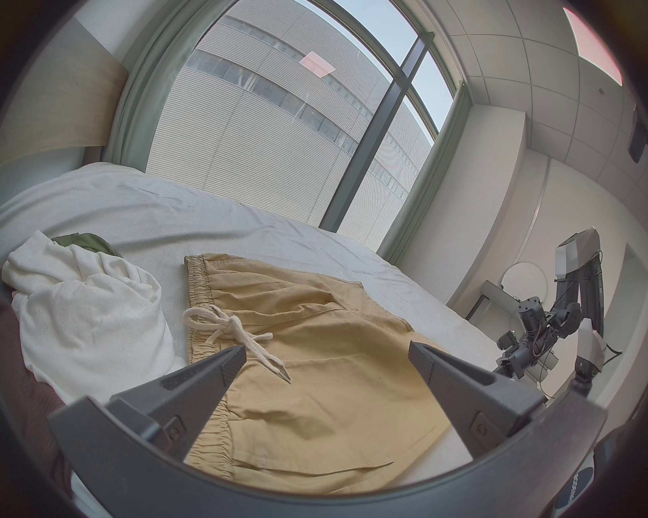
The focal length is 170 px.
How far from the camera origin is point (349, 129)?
1197mm

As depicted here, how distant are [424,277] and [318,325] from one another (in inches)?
80.55

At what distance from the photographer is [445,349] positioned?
1.315 feet

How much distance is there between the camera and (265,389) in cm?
14.8

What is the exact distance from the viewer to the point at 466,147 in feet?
5.098

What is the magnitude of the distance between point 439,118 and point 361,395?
2.755m

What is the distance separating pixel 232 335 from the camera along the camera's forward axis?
17.2 cm

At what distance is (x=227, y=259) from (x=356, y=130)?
148.3cm

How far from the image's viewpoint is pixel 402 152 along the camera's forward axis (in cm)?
154.9

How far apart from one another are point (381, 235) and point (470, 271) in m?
1.140

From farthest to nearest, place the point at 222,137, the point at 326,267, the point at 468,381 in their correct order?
the point at 222,137, the point at 326,267, the point at 468,381

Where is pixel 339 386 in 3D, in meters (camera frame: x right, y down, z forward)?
(0.020, 0.162, 0.197)

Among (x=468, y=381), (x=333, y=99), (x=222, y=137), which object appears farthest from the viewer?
(x=333, y=99)

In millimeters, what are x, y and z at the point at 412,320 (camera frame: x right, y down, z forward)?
(278, 187, 498)

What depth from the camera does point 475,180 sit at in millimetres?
1523

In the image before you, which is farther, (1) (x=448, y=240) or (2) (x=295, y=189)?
(1) (x=448, y=240)

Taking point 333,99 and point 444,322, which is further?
point 333,99

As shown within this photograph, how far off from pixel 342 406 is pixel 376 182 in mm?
1731

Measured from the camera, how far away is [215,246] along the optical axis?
1.163 feet

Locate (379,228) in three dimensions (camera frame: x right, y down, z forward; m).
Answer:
(0.611, -0.364, 1.874)

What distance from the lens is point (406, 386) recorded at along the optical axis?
236mm

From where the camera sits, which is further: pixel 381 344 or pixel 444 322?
pixel 444 322

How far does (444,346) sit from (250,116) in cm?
143.8
